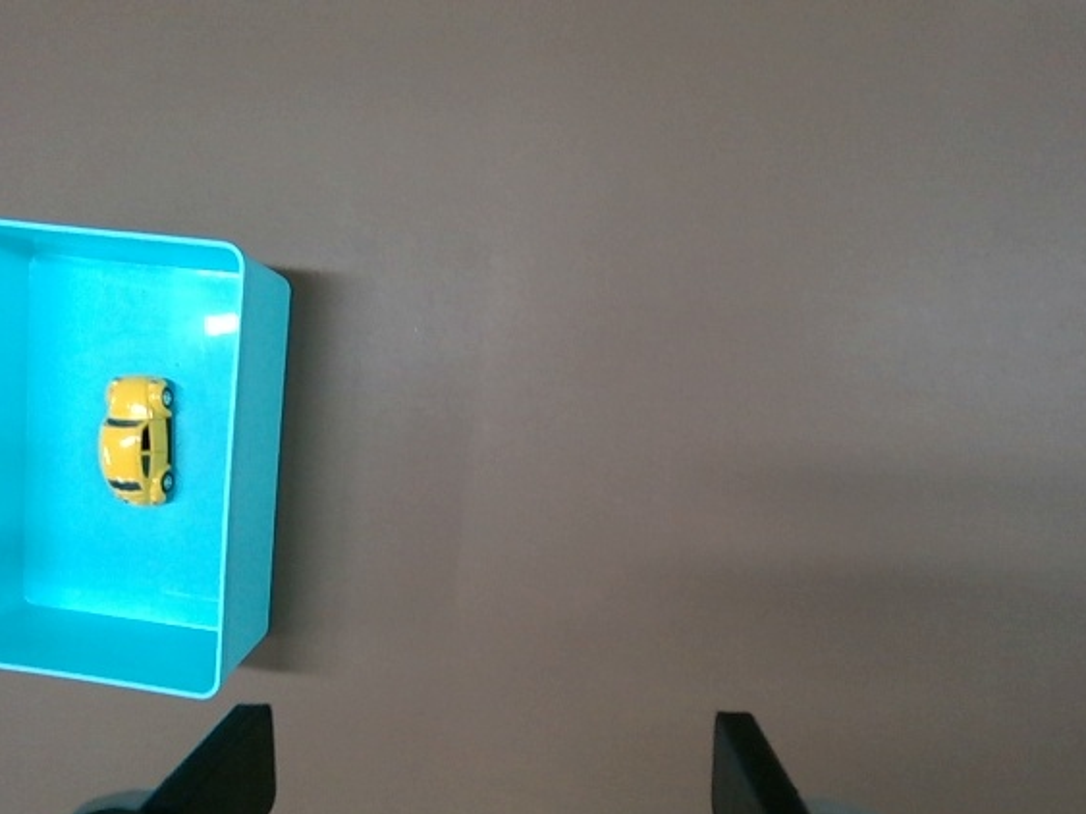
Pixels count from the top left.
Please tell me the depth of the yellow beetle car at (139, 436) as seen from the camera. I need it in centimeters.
57.9

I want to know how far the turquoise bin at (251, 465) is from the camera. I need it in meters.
0.544

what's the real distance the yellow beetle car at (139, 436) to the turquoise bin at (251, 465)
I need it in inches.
4.3

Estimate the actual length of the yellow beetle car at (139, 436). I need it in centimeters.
10.1

